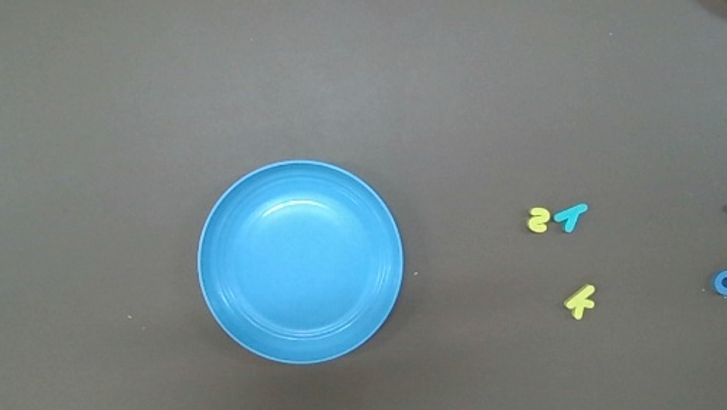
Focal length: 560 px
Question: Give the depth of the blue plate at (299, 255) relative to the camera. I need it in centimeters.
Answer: 55.2

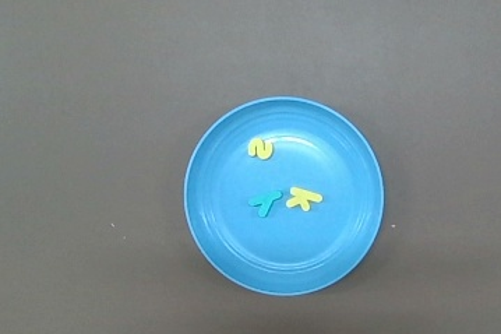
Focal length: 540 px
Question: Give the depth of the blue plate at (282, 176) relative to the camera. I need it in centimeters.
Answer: 55.0

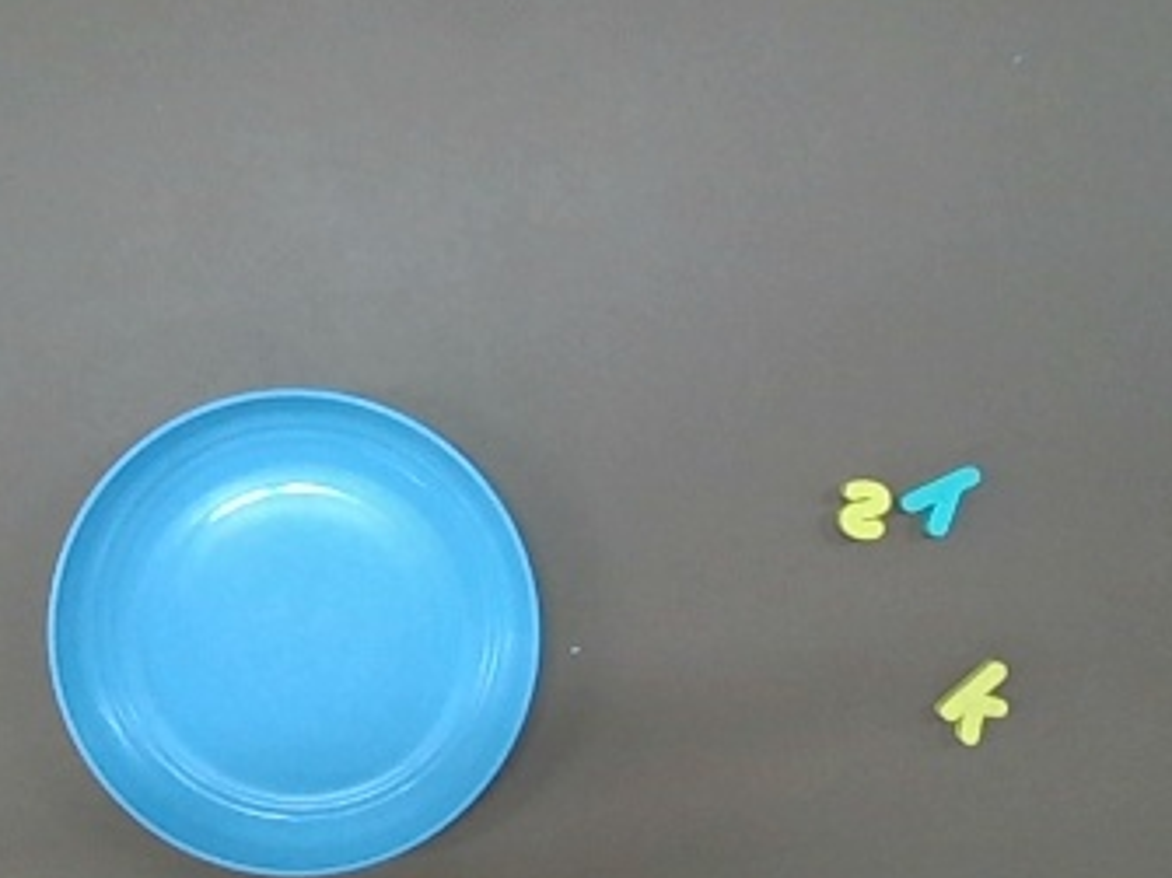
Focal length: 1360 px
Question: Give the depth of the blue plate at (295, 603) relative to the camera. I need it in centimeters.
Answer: 56.2

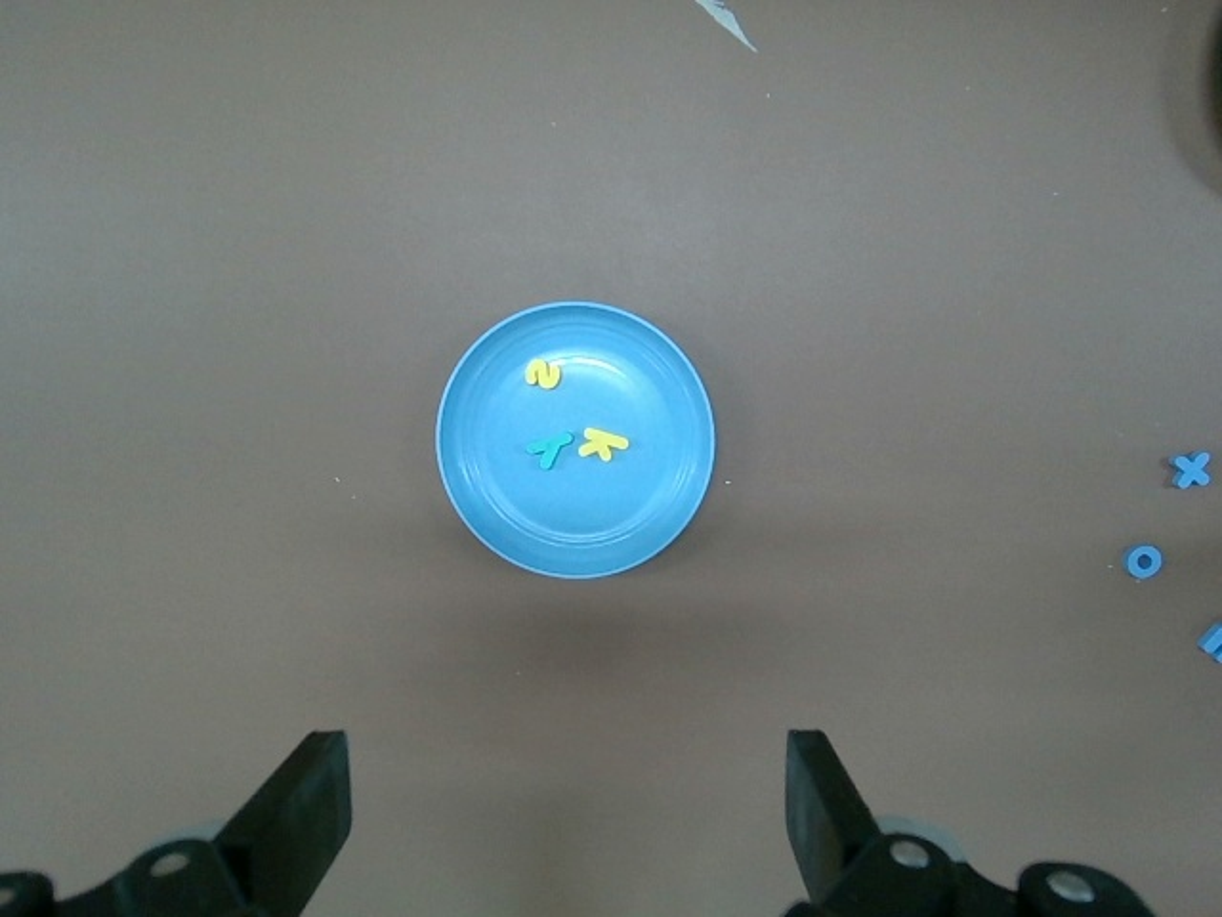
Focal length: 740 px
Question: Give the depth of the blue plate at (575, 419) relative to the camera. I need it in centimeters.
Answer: 54.0

